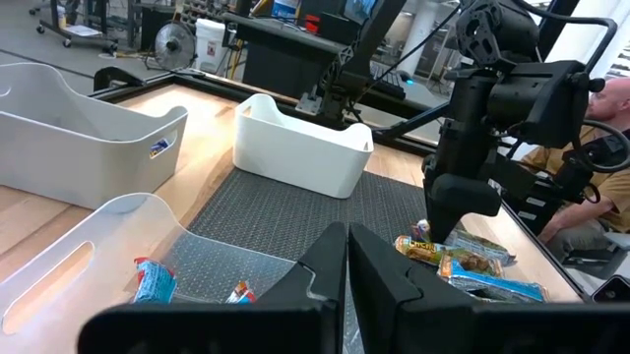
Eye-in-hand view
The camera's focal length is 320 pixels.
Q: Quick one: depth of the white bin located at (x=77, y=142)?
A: 0.281 meters
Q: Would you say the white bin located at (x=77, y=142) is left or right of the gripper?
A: left
